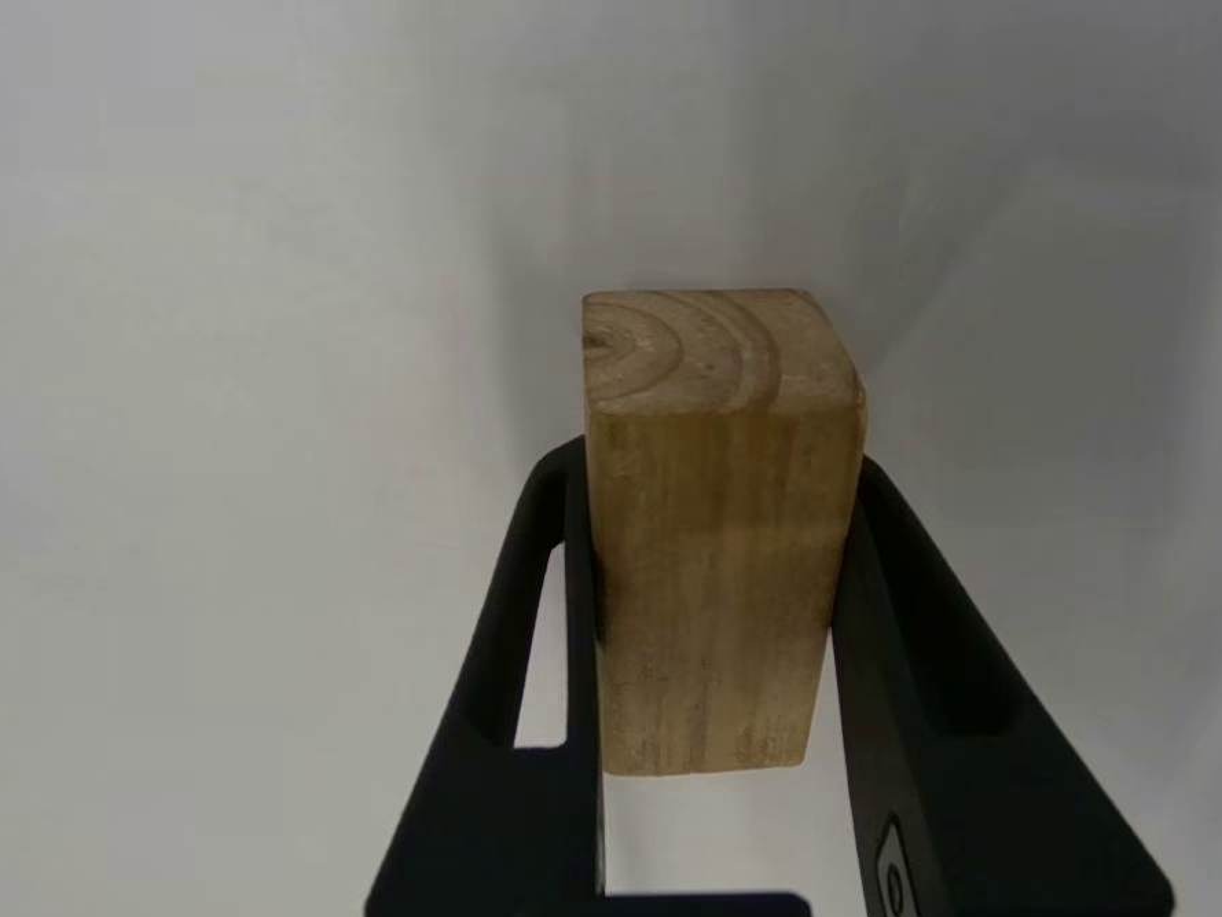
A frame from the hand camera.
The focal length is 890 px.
From this photo, how wide is the light-wood block in inches? Answer: 1.1 in
Tell me the actual length of the light-wood block. Answer in inches. Answer: 2.5 in
